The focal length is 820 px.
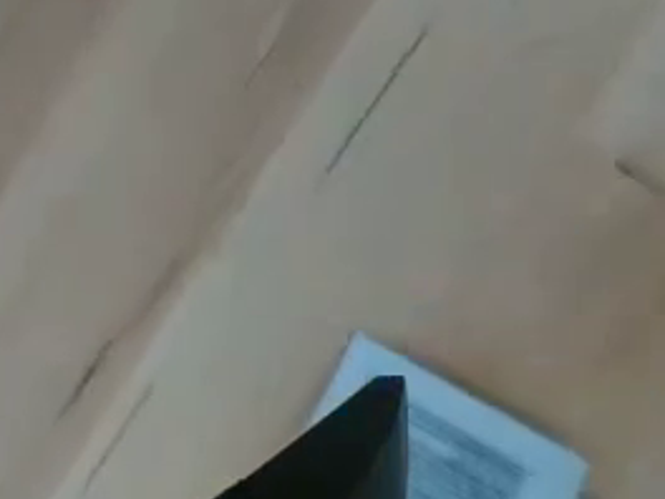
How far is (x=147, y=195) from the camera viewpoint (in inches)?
6.83

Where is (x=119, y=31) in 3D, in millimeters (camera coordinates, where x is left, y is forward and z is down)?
(41, 177, -44)

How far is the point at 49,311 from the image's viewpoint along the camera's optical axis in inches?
7.05

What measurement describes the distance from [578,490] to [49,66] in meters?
0.134

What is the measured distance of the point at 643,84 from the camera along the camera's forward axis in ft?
0.473

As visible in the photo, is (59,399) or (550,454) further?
(59,399)

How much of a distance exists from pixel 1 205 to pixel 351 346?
0.080m

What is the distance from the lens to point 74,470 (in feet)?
0.577

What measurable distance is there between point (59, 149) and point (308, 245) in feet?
0.185

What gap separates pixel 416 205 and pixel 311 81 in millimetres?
32

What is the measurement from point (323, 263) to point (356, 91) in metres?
0.033

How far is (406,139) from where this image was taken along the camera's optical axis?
0.157 meters

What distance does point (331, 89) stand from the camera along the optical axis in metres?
0.163

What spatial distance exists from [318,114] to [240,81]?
1.7cm

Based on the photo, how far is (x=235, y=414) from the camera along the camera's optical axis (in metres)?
0.166

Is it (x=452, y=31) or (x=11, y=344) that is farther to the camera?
(x=11, y=344)

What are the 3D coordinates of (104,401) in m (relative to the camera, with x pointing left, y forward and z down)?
(0.044, 0.174, 0.031)

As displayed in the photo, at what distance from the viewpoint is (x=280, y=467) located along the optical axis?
8.0 cm

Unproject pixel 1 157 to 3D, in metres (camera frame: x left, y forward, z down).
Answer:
(0.066, 0.184, -0.019)

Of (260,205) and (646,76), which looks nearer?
(646,76)

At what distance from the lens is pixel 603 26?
14.7 cm
